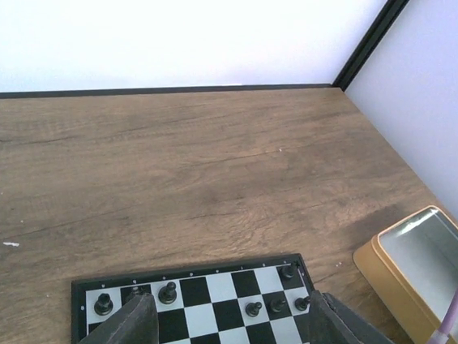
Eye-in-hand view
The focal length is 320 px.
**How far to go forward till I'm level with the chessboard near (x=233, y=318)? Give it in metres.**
Roughly 0.191 metres ahead of the tips.

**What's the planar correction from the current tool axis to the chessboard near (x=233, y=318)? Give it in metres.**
Shift 0.001 metres right and 0.198 metres down.

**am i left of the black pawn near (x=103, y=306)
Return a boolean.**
False

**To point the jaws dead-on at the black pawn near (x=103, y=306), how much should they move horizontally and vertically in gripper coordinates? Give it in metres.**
Move the gripper 0.124 metres left and 0.151 metres down.

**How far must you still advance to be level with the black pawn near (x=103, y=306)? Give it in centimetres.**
Approx. 16.0 centimetres.

